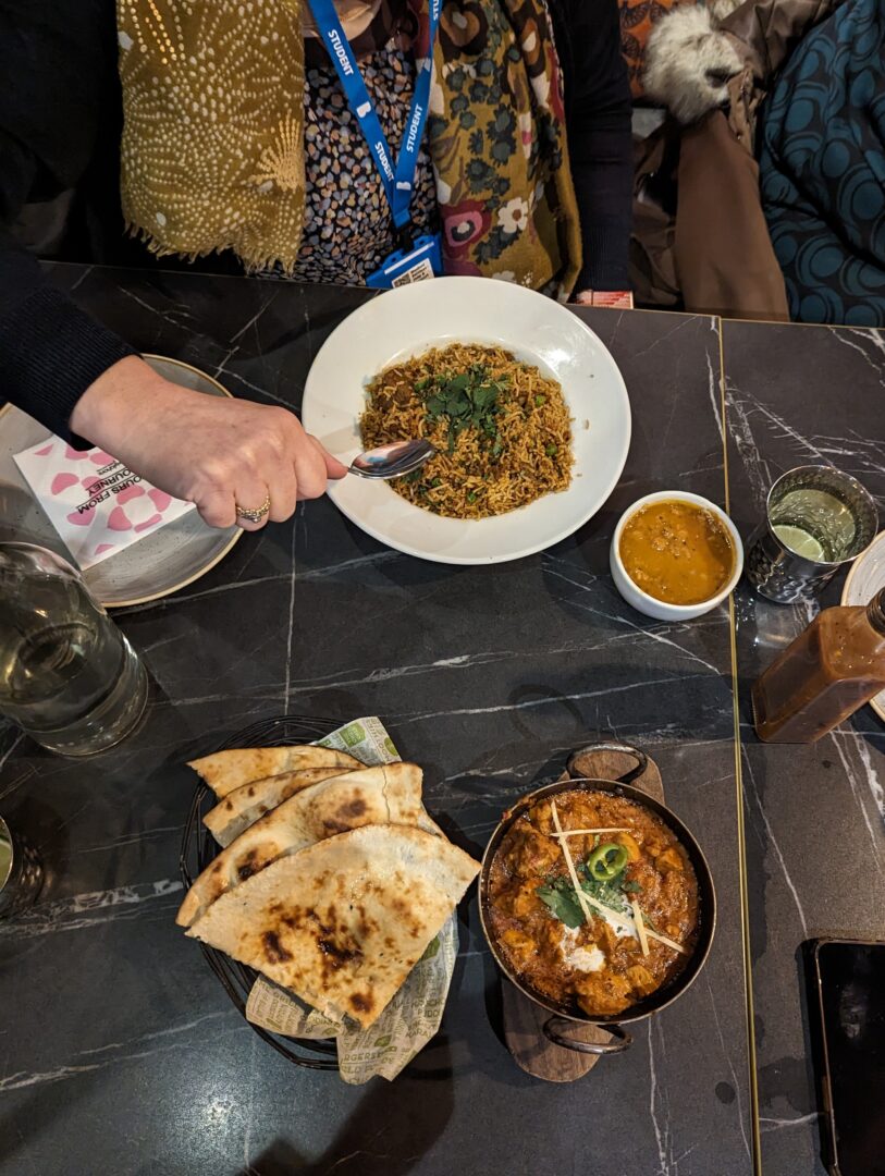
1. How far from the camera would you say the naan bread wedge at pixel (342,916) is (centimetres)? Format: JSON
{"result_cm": 59.5}
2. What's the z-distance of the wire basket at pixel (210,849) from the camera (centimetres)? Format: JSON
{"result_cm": 63.6}
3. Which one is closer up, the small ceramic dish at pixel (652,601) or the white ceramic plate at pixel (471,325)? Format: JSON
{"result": "small ceramic dish"}
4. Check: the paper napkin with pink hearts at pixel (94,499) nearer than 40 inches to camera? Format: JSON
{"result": true}
